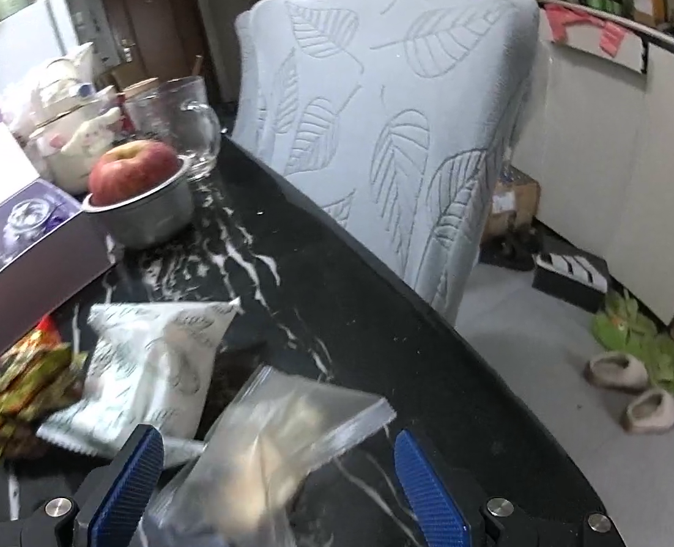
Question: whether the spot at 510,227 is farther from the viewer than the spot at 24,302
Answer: Yes

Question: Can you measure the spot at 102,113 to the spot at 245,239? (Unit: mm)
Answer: ~322 mm

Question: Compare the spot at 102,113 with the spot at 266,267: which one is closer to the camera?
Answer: The spot at 266,267

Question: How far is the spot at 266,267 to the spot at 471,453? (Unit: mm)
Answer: ~176 mm

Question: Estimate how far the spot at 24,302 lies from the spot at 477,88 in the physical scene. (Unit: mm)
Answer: ~410 mm

